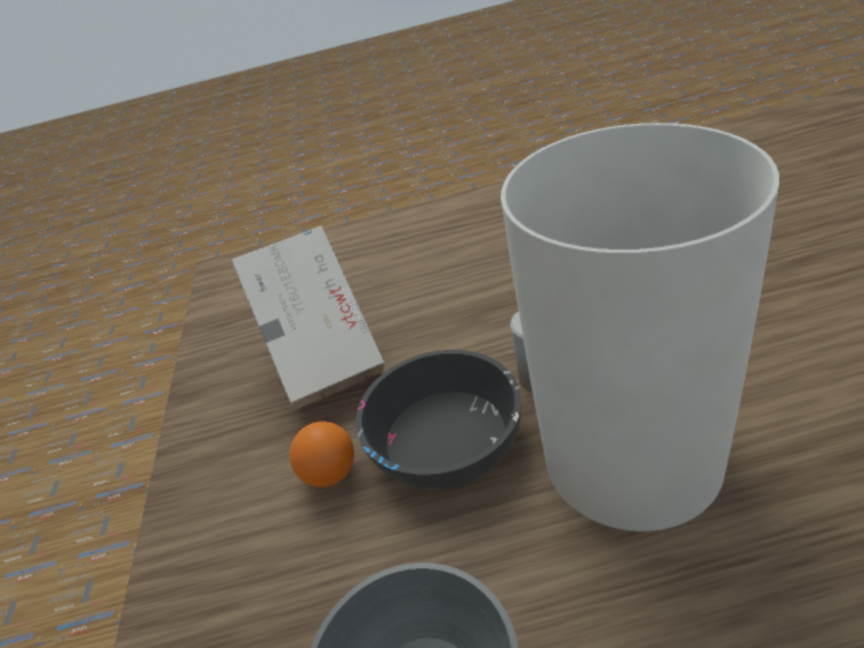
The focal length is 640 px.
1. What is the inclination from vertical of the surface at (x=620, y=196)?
1 degree.
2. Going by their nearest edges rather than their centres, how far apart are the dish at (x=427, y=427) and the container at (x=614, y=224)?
0.5 inches.
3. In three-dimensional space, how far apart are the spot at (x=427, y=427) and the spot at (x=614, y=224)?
7.0 inches.
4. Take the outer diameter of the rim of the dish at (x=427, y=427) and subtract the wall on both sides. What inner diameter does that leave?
3.8 inches.
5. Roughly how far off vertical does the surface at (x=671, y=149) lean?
0 degrees.
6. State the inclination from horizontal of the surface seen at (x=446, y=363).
79 degrees.
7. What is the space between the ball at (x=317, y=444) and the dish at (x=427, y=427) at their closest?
0.2 inches.
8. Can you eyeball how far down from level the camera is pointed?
38 degrees.
